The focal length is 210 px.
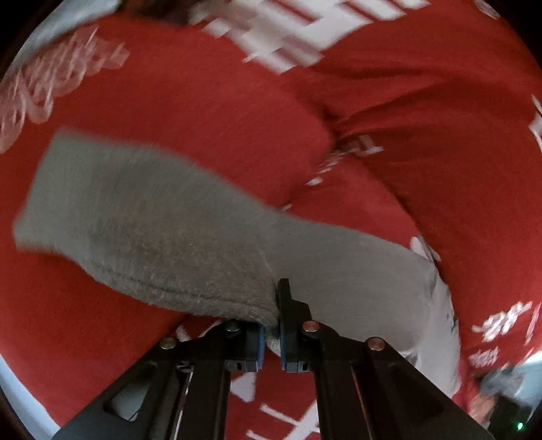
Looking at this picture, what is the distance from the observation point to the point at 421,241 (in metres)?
0.30

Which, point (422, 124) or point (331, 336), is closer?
point (331, 336)

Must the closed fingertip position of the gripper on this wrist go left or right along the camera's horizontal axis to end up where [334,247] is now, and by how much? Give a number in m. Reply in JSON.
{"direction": "right", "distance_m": 0.071}

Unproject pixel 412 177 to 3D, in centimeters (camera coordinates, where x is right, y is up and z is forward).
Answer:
(21.7, 7.9, 26.0)

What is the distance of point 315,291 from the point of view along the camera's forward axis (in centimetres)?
19.8

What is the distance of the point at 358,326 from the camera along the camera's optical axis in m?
0.19

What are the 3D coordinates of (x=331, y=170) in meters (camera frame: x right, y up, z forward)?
(0.083, 0.080, 0.272)

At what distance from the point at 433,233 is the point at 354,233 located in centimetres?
20.2

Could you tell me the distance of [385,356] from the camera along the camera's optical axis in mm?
61

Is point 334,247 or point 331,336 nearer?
point 331,336

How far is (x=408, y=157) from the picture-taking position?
0.24m

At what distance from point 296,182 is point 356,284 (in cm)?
13.7

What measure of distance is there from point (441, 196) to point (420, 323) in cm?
20.3

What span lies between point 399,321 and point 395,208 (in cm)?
17.1

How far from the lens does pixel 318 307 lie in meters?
0.19

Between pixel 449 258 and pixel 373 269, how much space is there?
0.24 m

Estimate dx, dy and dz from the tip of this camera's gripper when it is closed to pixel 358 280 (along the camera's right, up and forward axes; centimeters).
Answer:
(9.8, -2.4, 8.5)

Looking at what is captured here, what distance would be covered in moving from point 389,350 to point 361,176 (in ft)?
0.88

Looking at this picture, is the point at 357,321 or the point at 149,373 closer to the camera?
the point at 149,373

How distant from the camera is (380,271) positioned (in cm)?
23.0

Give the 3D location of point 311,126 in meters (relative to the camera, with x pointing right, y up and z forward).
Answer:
(0.057, 0.146, 0.269)

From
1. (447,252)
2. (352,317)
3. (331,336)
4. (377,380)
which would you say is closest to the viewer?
(377,380)

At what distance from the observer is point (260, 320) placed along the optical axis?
0.09m

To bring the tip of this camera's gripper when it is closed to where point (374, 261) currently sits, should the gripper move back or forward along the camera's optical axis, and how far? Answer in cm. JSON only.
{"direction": "forward", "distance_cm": 10.2}

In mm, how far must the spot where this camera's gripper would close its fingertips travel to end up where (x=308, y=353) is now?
62

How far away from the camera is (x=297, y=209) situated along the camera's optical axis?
0.755 ft

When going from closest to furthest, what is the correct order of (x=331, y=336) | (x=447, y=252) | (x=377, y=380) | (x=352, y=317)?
1. (x=377, y=380)
2. (x=331, y=336)
3. (x=352, y=317)
4. (x=447, y=252)
